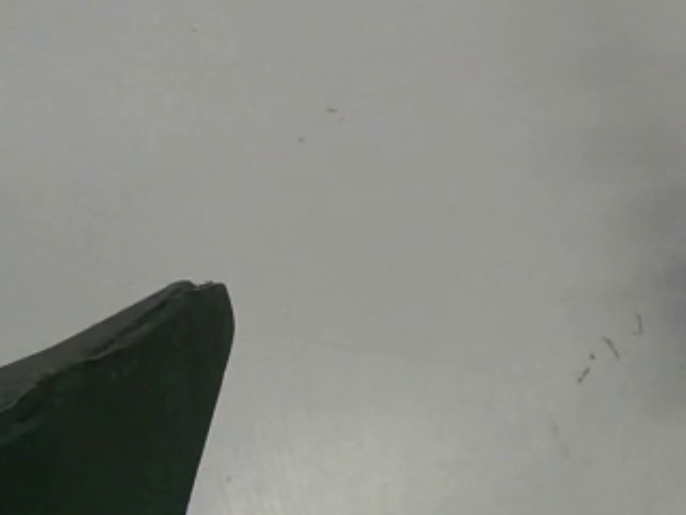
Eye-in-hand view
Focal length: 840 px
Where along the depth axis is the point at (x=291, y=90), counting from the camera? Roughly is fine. Around 0.47 meters.
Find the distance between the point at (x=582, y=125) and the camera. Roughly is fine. Around 0.54 meters.
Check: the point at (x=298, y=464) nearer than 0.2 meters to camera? No.
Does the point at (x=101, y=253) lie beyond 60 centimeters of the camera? No.
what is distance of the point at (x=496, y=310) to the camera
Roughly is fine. Around 0.47 meters.
